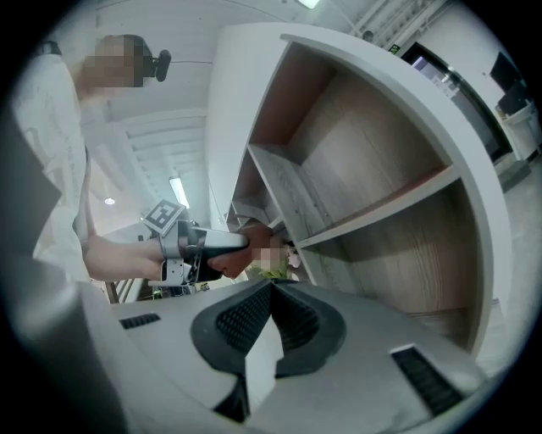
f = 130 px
In camera coordinates, the surface at (312,255) has a depth of 24.6 centimeters.
By my estimate, the surface at (267,120) is 25.8 centimeters from the camera.
Seen from the camera, of the surface at (240,292) and the surface at (282,114) the further one is the surface at (282,114).
